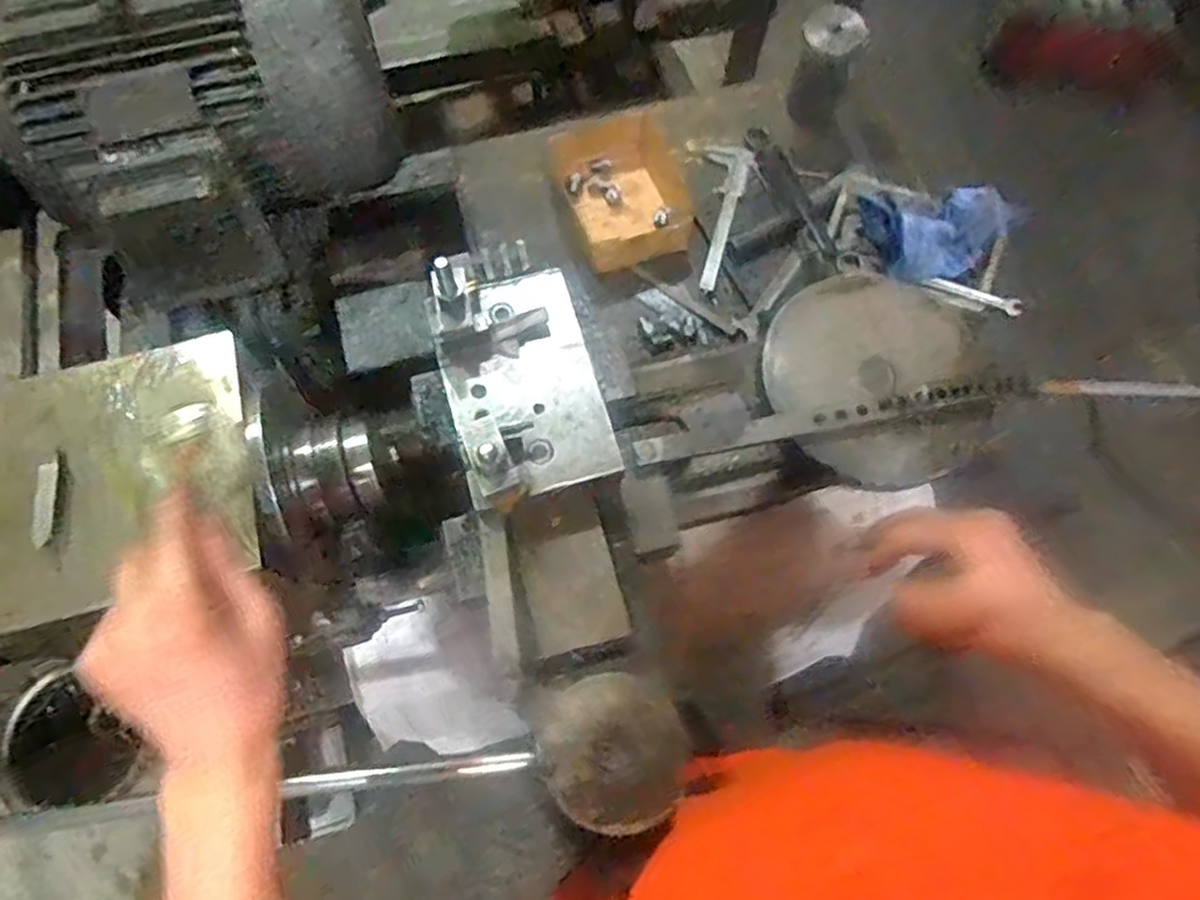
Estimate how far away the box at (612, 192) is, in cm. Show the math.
Opposite edges: (597, 119), (645, 264)
Actual span ≈ 17.0 cm
Span in pixels = √((645 − 597)² + (264 − 119)²) = 153 px
Focal length ≈ 730 px
Distance = focal length × actual span ÷ span in pixels = 730 × 17.0 ÷ 153 = 81.1 cm
